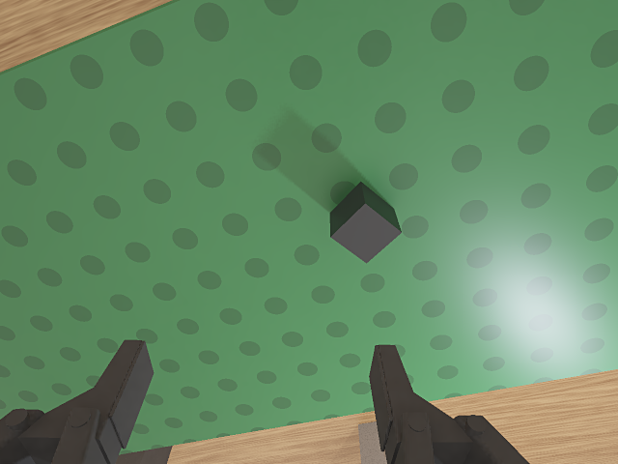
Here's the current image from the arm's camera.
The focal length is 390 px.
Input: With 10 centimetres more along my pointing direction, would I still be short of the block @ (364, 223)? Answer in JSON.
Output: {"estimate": true}
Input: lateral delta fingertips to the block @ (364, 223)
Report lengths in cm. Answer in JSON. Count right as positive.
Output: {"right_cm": 6.4}
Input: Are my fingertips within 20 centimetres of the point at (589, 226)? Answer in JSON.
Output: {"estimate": false}
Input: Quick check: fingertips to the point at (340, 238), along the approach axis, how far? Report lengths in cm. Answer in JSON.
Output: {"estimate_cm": 19.6}
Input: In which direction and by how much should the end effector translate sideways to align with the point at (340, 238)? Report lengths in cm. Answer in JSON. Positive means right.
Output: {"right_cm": 4.4}
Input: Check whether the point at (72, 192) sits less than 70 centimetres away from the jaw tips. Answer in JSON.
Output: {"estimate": true}
